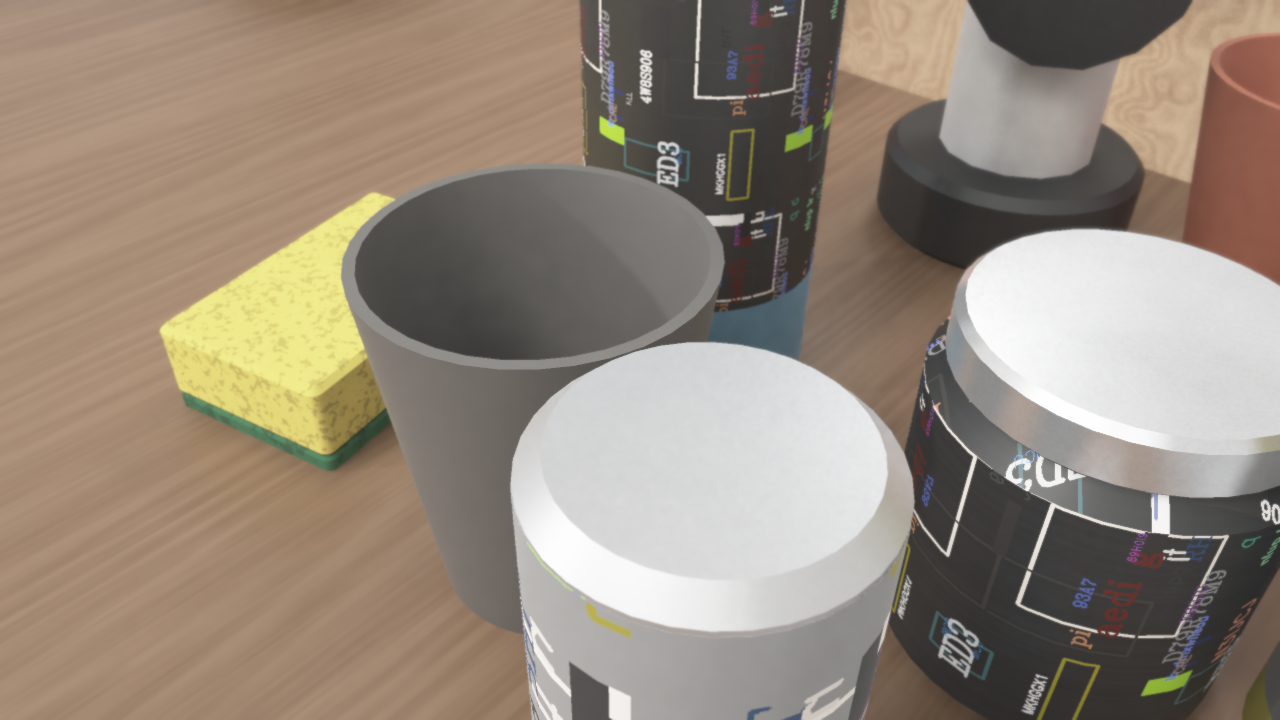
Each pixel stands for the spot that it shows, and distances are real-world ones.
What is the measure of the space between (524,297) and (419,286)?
0.03 m

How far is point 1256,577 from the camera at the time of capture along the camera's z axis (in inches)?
8.47

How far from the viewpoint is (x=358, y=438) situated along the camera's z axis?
12.90 inches

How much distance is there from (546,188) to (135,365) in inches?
7.19

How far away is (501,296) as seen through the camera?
0.28 meters

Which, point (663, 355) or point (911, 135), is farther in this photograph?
point (911, 135)

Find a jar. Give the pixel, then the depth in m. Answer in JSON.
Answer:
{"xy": [1092, 478], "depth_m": 0.206}

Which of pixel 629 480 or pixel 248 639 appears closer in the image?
pixel 629 480

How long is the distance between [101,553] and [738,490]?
9.33 inches

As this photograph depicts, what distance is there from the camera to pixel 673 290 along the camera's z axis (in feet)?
0.87

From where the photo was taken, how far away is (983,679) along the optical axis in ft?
0.80

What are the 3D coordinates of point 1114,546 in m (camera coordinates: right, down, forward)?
(0.093, 0.037, 0.206)

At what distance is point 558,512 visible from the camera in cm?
12.8

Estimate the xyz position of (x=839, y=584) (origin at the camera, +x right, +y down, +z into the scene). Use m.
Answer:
(0.023, 0.026, 0.122)

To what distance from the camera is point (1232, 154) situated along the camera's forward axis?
381 mm

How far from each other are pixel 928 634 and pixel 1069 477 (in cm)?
6.5

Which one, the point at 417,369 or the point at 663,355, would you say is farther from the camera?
the point at 417,369

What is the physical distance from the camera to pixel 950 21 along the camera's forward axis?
0.85 meters
